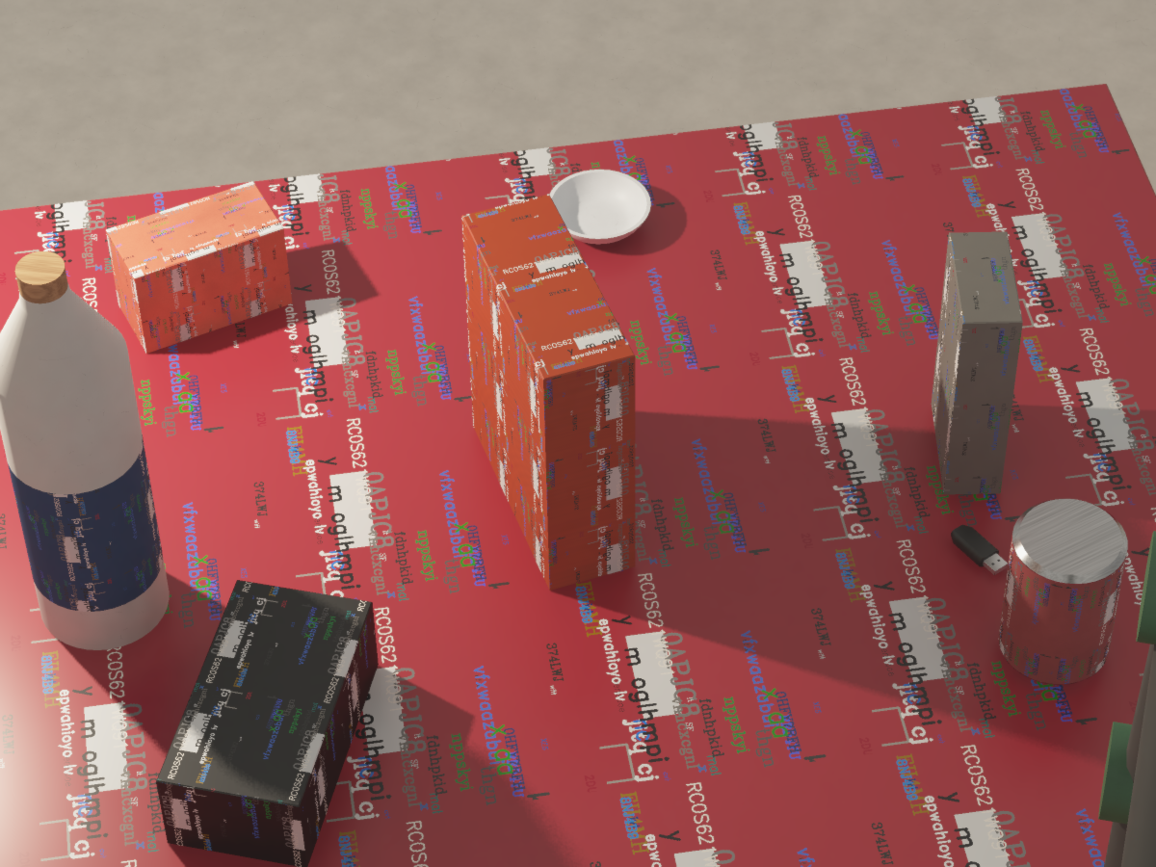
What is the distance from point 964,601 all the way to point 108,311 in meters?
0.682

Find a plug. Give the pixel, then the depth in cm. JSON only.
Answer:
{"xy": [978, 548], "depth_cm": 206.1}

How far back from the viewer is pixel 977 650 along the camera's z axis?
2.011 metres

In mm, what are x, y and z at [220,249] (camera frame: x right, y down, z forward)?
(-260, -134, 2182)

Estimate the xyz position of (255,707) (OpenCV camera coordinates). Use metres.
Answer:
(-0.204, 0.174, 1.901)

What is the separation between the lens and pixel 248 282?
221.6 cm

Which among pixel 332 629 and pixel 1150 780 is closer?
pixel 1150 780

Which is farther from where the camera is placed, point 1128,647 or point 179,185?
point 179,185

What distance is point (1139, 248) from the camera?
2.283 m

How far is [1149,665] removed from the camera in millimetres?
1553

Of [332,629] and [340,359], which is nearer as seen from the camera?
[332,629]

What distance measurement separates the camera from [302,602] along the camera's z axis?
6.435 ft

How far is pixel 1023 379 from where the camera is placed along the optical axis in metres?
2.188

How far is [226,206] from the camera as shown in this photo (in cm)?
221.3

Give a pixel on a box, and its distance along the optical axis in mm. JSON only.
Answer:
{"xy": [976, 362], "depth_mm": 2014}

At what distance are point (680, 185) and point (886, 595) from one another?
443 mm

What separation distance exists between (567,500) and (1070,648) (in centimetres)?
34.4

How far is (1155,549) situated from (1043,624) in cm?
47.3

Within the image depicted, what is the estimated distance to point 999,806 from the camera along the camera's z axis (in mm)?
1921
